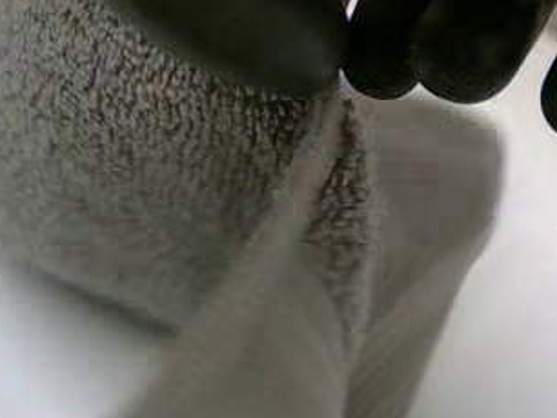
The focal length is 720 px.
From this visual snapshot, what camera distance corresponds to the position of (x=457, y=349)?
325mm

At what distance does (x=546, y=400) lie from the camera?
312 mm

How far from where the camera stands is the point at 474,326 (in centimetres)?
33.5

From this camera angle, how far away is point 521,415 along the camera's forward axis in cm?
30.5

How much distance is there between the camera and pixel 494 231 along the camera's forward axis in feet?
1.270

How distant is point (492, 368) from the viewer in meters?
0.319

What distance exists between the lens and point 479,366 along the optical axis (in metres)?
0.319

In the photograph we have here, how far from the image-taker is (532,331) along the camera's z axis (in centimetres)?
33.8

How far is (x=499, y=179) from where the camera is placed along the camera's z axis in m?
0.425
